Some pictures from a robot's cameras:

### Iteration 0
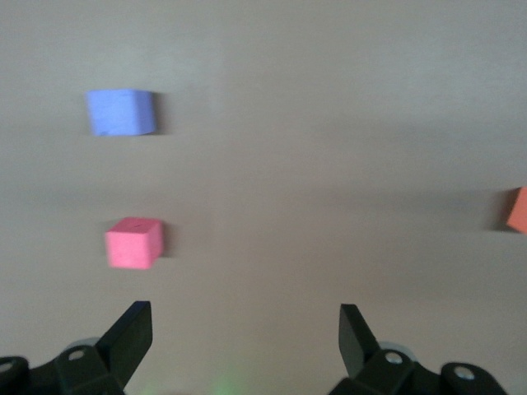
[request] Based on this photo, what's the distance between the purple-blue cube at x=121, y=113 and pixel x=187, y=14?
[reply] about 16.2 centimeters

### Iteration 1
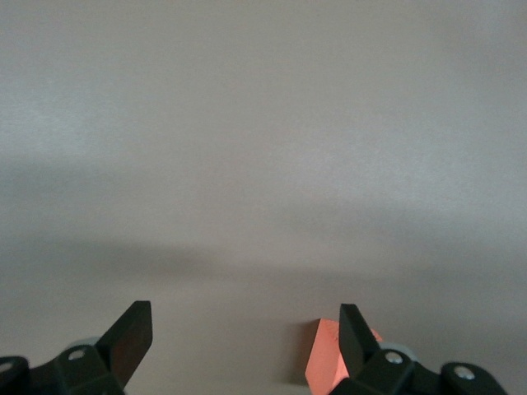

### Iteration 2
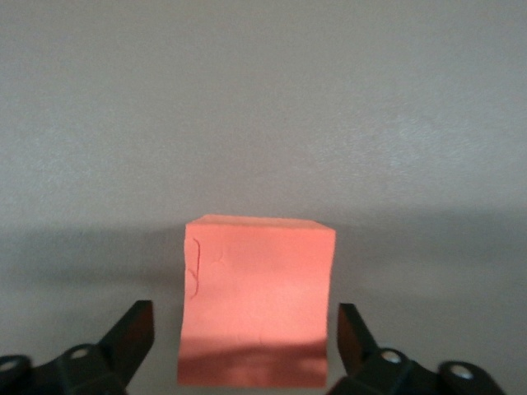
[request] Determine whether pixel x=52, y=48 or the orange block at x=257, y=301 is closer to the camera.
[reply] the orange block at x=257, y=301
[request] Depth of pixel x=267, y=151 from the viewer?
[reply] about 17.6 centimeters
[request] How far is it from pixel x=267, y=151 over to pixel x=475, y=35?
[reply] about 13.5 centimeters
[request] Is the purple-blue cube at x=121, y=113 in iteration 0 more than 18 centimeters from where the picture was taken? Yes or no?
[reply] yes

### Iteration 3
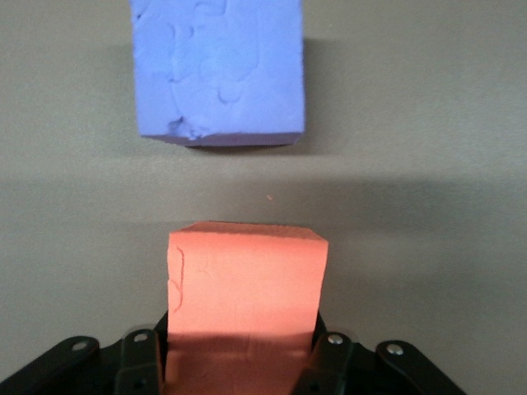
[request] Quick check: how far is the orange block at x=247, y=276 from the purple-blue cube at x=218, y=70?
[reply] about 7.5 centimeters
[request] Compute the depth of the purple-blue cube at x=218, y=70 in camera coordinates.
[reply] about 11.3 centimeters
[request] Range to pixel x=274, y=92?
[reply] about 11.4 centimeters
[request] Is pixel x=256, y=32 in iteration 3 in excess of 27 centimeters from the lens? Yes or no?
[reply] no
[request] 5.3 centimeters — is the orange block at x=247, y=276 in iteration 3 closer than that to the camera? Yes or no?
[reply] no

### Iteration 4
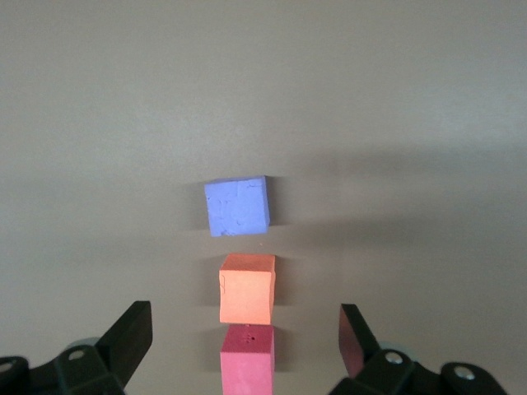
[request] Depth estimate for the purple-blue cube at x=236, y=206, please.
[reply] about 34.4 centimeters
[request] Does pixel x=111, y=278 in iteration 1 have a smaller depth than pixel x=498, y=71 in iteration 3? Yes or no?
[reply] no
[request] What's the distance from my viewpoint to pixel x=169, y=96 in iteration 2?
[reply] about 17.3 centimeters
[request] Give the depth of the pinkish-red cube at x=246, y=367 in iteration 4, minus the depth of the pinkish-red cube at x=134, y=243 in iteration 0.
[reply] -10.1 centimeters
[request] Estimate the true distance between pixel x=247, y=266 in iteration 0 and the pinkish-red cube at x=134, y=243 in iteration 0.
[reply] about 18.7 centimeters
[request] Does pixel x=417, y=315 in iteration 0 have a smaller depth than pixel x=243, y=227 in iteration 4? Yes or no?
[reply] no
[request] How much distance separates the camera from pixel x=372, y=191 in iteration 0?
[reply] about 49.7 centimeters
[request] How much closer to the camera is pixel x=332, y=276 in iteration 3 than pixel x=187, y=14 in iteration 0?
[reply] 25.1 centimeters
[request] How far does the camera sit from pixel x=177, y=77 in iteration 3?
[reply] about 11.4 centimeters
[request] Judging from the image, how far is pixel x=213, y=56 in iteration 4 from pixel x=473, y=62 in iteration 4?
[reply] about 29.6 centimeters
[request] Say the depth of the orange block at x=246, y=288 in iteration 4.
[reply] about 36.5 centimeters
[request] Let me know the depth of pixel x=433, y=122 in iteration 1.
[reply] about 32.3 centimeters
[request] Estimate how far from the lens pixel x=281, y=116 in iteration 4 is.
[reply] about 38.1 centimeters
